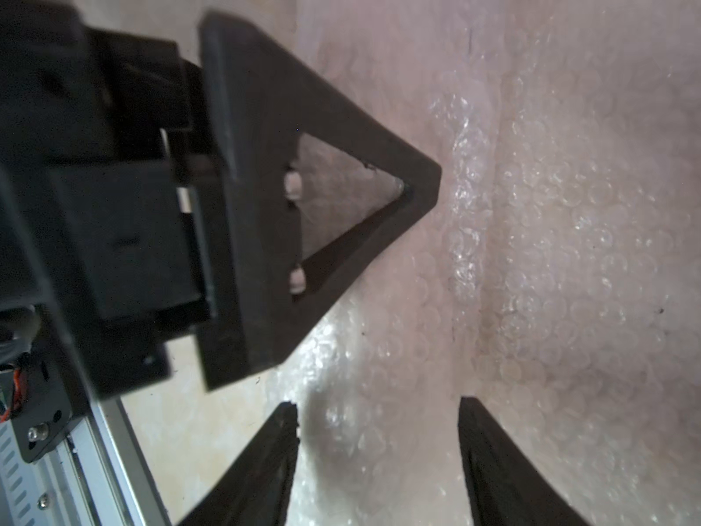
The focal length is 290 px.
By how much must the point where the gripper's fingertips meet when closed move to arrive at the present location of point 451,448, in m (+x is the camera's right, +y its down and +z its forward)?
(0.039, 0.031, 0.040)

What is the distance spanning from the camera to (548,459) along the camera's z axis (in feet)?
0.41

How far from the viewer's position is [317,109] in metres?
0.07

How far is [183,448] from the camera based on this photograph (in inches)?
8.15

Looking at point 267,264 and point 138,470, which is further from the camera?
point 138,470

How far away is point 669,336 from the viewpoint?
113mm

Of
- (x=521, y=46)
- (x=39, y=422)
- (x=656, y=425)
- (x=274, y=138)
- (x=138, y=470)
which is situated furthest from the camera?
(x=39, y=422)

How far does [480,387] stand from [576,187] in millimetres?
99

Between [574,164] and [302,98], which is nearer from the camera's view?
[302,98]

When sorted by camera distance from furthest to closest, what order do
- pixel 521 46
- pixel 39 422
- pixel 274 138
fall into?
pixel 39 422
pixel 521 46
pixel 274 138

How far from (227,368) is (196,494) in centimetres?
18.2

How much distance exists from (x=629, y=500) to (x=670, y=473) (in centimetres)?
1.9

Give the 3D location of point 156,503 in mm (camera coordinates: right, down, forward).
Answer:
(-130, 151, 212)

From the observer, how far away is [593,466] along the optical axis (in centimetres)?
12.0

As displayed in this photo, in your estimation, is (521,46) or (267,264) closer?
(267,264)

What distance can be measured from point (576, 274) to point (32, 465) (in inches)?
16.06

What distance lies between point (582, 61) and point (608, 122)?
0.03 m

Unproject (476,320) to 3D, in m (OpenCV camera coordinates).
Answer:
(0.063, 0.027, 0.142)

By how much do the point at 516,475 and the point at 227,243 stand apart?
0.08 meters

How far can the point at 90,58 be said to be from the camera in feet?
0.16

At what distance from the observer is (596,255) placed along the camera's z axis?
0.12 m

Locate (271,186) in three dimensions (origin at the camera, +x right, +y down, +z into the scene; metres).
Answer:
(-0.017, -0.015, 0.065)

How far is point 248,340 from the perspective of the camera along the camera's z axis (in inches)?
2.93

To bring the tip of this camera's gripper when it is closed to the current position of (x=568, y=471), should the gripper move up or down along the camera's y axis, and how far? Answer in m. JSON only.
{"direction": "down", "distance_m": 0.036}

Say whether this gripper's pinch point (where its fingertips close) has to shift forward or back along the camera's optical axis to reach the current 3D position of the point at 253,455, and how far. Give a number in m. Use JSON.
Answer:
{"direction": "back", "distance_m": 0.021}

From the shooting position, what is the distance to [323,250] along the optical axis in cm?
9.8

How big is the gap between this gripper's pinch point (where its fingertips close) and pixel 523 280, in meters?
0.09
